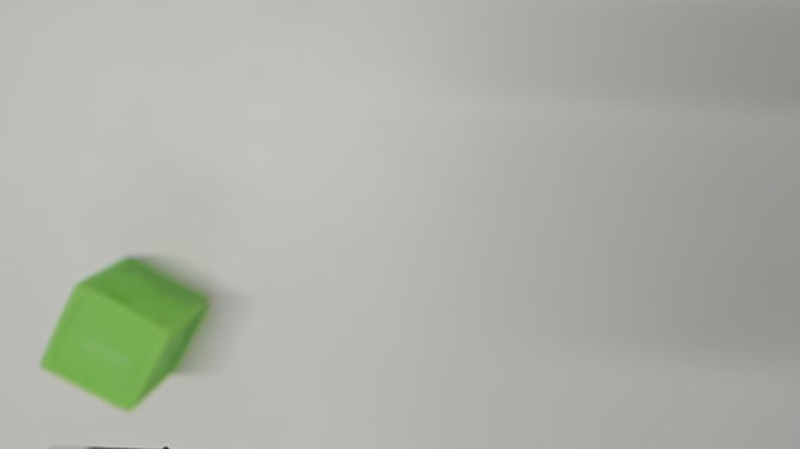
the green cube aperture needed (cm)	6.9
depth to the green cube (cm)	41.3
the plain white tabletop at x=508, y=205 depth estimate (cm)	44.2
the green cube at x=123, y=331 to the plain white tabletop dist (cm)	21.6
